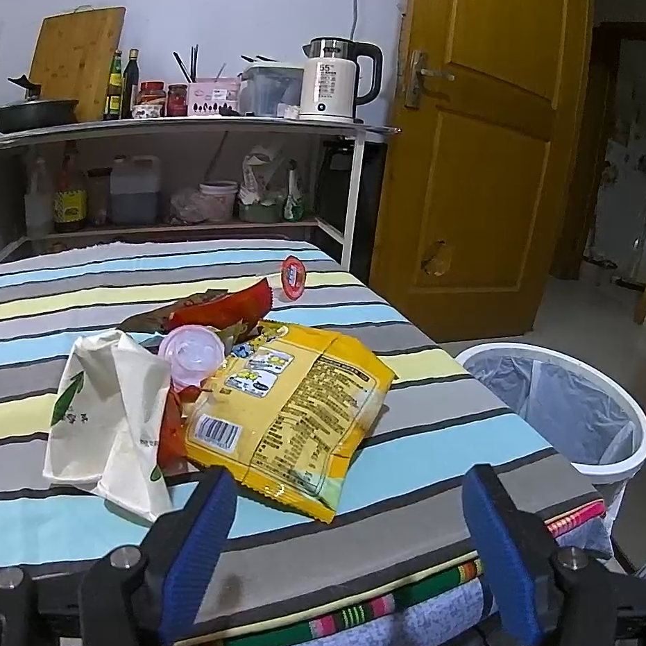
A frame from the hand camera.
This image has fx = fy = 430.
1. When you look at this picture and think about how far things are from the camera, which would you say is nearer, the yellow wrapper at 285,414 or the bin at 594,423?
Closer: the yellow wrapper
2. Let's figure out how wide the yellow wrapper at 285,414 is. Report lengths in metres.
About 0.096 metres across.
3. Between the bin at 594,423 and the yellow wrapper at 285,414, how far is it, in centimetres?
My estimate is 43.1 centimetres.
